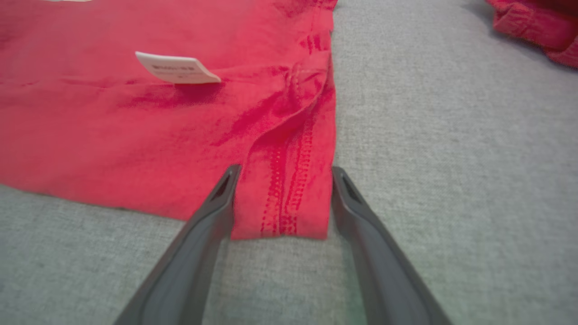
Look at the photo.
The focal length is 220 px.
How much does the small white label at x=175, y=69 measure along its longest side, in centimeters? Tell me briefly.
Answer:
Approximately 3.6cm.
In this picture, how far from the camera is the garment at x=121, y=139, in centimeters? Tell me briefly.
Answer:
Roughly 11.6cm from the viewpoint.
